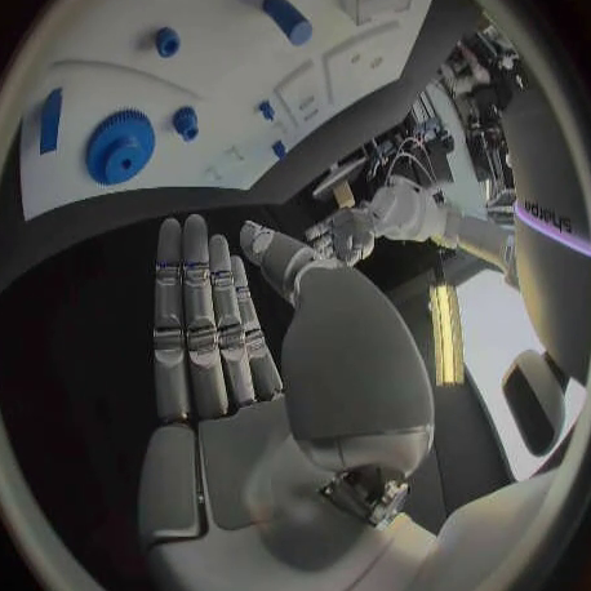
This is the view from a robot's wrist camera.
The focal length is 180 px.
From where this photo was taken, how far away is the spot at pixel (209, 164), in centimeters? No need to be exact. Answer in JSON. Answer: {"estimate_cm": 21}
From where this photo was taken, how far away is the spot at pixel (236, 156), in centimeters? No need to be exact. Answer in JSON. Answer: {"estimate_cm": 24}
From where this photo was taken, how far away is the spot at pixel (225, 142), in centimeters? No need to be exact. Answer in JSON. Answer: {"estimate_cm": 19}
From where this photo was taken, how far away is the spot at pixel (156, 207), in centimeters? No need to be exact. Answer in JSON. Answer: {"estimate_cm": 21}
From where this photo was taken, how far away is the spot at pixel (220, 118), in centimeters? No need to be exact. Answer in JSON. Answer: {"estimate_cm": 14}
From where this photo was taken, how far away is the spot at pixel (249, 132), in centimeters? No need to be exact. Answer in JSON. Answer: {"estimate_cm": 20}
